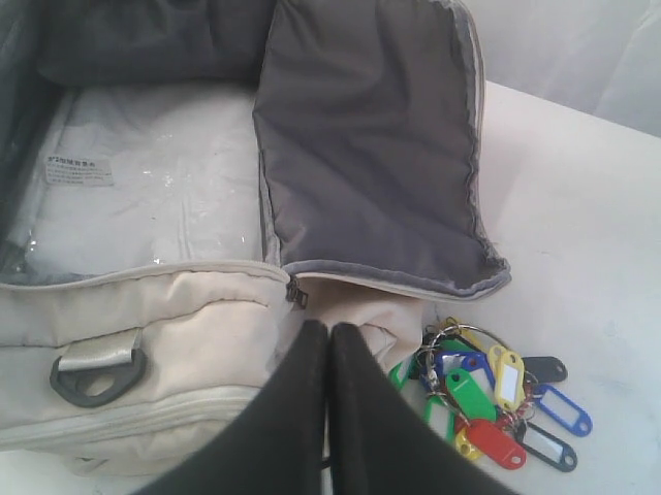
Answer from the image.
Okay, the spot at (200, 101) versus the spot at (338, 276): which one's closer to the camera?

The spot at (338, 276)

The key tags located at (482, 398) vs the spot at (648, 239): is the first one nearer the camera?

Yes

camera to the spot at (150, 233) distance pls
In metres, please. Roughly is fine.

0.41 metres

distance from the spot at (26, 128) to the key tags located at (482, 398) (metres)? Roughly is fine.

0.43 metres

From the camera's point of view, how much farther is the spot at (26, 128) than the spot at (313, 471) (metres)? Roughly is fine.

0.37 metres

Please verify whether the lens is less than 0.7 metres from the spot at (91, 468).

Yes

